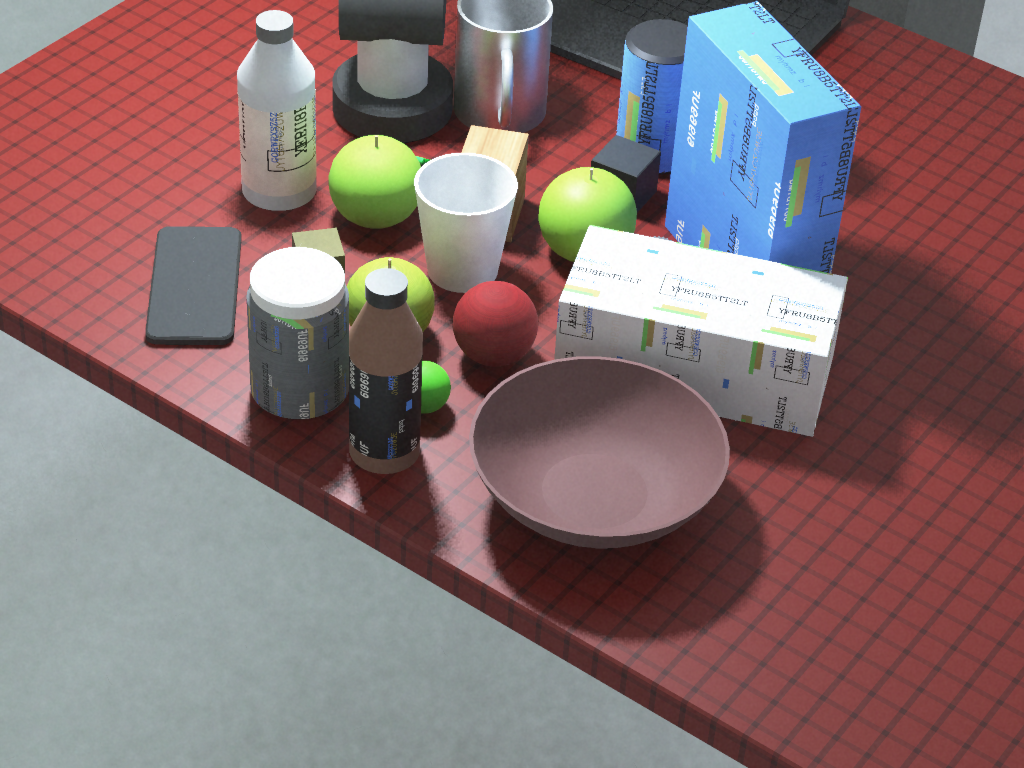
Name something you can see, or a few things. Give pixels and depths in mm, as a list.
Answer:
- bowl (599, 450): 1698 mm
- block (631, 166): 1900 mm

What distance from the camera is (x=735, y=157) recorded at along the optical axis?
176.3cm

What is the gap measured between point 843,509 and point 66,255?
0.666 metres

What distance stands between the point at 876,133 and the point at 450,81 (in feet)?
1.265

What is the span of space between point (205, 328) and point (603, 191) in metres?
0.338

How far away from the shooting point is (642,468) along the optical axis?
1.686 meters

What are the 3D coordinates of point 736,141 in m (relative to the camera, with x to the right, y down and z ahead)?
(0.175, -0.189, 1.755)

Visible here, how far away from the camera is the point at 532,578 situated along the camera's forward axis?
63.14 inches

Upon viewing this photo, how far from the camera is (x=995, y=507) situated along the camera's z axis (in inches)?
66.09

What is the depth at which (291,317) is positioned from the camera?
164.3 centimetres

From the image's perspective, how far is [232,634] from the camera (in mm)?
2733

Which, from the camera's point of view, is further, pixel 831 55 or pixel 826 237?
pixel 831 55

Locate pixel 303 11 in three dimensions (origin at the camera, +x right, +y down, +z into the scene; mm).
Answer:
(-197, -352, 2134)

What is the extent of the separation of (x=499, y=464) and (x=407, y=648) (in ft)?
3.635

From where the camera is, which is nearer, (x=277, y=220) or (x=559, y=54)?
(x=277, y=220)

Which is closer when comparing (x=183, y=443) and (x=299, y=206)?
(x=299, y=206)

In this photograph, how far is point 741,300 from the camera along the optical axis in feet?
5.626

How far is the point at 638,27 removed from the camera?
75.48 inches
